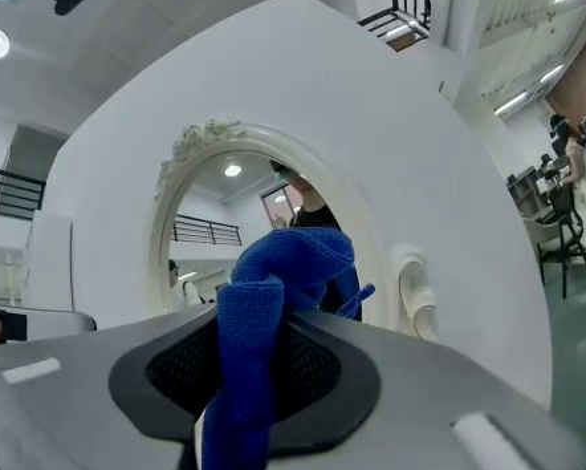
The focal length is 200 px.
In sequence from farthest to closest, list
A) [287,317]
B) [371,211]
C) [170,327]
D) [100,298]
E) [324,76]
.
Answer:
[100,298]
[324,76]
[371,211]
[287,317]
[170,327]

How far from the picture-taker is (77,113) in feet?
6.317

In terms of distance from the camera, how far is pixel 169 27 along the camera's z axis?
76.48 inches

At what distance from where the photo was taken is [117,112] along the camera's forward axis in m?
0.725

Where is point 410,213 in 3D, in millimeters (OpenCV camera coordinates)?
(174, -28, 287)

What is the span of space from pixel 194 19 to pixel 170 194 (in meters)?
4.250

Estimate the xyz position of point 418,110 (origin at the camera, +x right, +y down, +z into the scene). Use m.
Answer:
(0.230, -0.203, 0.297)

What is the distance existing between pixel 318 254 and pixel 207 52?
2.690 feet

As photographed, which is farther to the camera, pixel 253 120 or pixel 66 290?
pixel 66 290

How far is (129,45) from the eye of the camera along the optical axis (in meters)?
1.810

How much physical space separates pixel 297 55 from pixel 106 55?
4.379m

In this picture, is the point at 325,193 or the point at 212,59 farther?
the point at 212,59

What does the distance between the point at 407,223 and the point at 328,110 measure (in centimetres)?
24.2

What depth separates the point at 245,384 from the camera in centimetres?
9.0

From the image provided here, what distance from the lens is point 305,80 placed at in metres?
0.363

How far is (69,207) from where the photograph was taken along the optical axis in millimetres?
826

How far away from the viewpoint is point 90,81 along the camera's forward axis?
74.66 inches

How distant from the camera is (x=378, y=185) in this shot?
0.302m

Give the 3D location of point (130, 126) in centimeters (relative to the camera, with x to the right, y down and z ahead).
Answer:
(-72.0, -48.0, 63.0)

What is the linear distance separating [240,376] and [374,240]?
24.0 centimetres

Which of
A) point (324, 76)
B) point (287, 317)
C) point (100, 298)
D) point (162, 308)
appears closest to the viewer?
point (287, 317)

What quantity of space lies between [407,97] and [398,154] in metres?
0.123

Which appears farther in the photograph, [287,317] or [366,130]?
[366,130]
